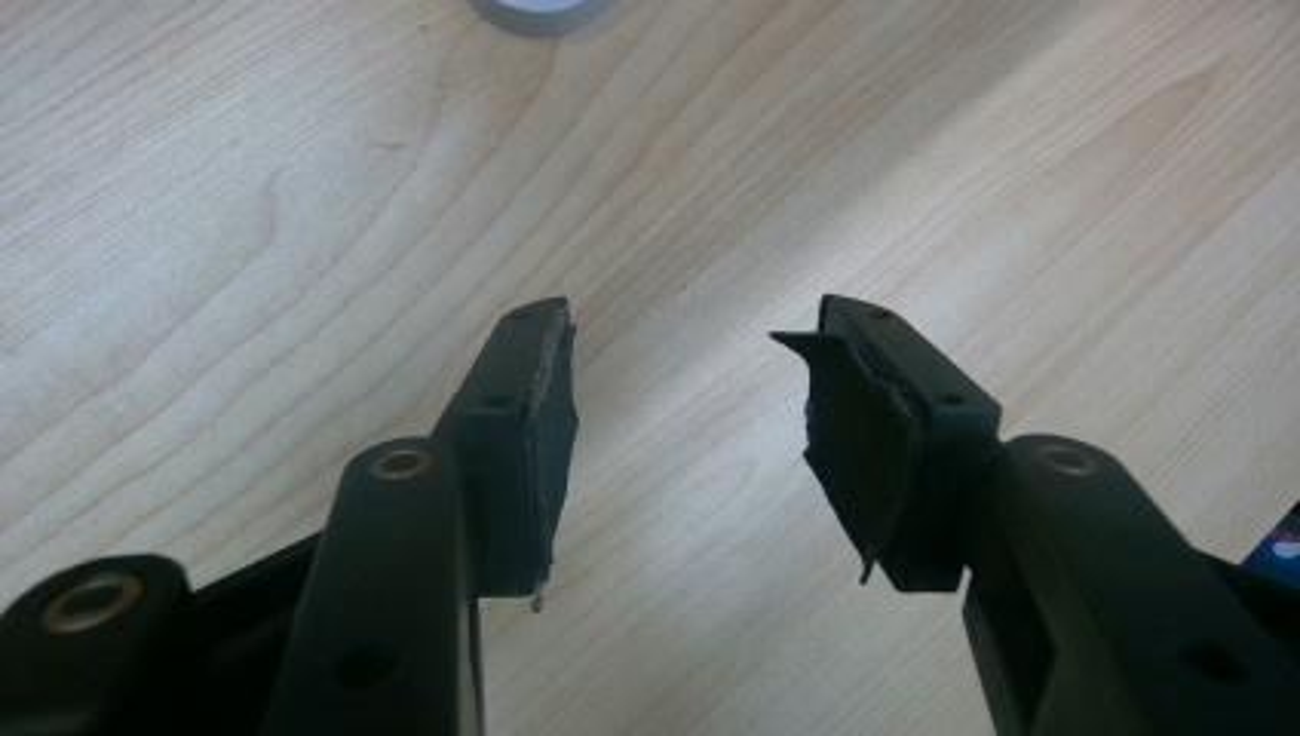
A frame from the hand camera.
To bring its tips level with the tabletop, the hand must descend 7 cm.
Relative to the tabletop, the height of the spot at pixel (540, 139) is 0 cm.
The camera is 17 cm above the tabletop.
